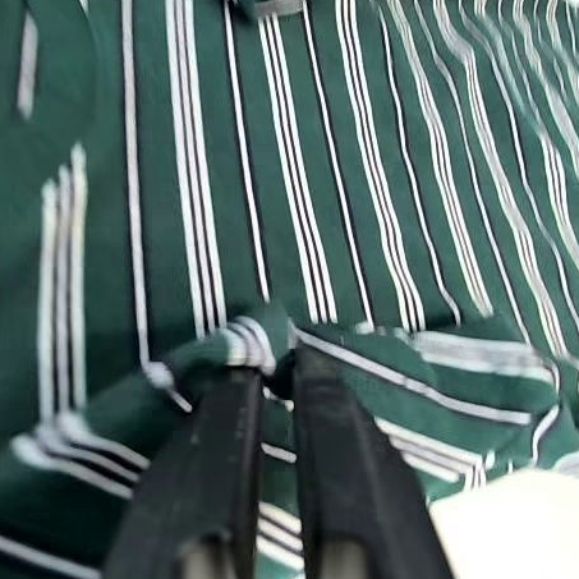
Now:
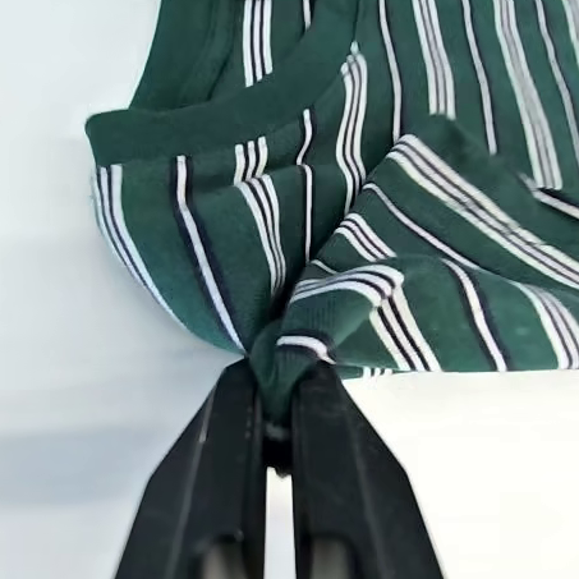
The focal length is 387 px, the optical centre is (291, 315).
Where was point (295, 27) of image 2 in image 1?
[5, 109]
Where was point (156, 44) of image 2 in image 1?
out of view
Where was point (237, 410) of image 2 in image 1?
on the gripper
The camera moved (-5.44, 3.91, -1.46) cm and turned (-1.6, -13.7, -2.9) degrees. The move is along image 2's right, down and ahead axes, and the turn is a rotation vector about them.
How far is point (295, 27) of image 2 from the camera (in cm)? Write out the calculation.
Same point in image 1: (5, 109)
Lens distortion: small
With the camera's turn undone = (5, 109) rotated by (1.6, 13.7, 2.9) degrees = (135, 112)
Disparity in x = 135 - 295 = -160 px
Pixels from centre = 135 - 291 = -156 px
Depth = (focal length * move right - pixels from centre * move ahead) / disparity = (387 * (-5.44) - (-156) * (-1.46)) / (-160) = (-2105.28 - 227.76) / (-160) = -2333.04 / (-160) = 14.6 cm
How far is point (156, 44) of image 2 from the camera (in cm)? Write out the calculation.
Same point in image 1: out of view, so can't triangulate
Depth by eye ~ 13.4 cm
